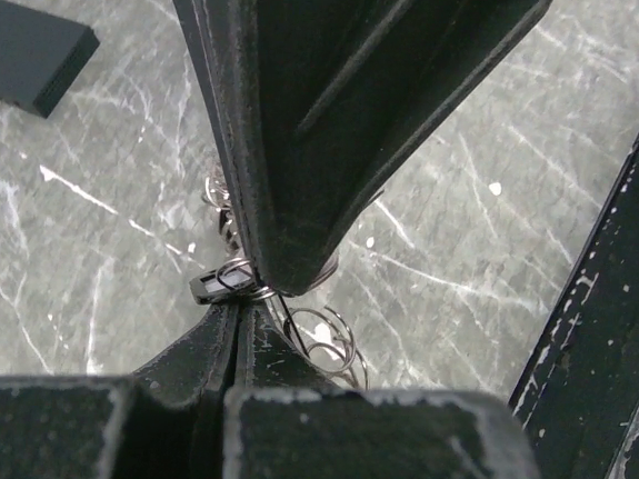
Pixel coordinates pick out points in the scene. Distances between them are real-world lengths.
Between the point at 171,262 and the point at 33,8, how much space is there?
1.168 feet

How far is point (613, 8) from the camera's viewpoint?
17.58 inches

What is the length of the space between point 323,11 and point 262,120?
0.02 metres

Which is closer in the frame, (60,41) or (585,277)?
(585,277)

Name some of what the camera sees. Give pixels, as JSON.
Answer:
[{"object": "ring", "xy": [237, 273]}]

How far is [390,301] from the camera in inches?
14.15

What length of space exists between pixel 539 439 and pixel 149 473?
1.109 ft

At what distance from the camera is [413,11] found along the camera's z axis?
9.2 centimetres

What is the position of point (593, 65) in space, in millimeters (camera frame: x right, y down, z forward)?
(227, -146, 426)

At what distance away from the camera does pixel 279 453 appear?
3.1 cm

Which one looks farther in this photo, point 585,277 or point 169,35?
point 169,35

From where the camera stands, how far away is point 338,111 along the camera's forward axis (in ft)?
0.31

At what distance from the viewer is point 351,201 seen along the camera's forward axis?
4.14 inches

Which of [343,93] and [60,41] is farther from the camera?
[60,41]

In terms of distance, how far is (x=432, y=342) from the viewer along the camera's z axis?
348 millimetres

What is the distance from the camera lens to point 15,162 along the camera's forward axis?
16.54 inches

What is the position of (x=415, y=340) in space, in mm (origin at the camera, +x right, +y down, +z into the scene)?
(66, 72, 349)

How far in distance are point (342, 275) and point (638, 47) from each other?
317 millimetres
